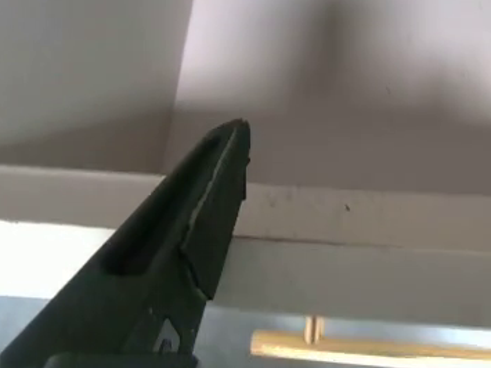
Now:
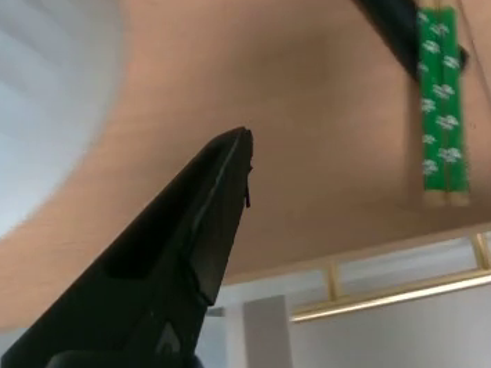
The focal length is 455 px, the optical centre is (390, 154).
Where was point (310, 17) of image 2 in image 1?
out of view
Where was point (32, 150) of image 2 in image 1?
out of view
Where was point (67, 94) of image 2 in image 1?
out of view
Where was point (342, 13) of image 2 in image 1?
out of view
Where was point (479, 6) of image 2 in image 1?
out of view
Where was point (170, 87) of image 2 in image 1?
out of view
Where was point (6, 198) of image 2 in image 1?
out of view
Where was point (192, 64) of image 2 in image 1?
out of view
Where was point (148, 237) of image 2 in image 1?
on the gripper
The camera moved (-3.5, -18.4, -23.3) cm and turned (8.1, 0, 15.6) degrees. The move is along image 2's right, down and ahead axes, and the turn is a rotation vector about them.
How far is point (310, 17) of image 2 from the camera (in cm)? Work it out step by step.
In image 1: out of view, so can't triangulate
Estimated depth ~ 19.7 cm
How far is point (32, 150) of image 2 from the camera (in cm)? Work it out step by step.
In image 1: out of view, so can't triangulate
Estimated depth ~ 16.2 cm
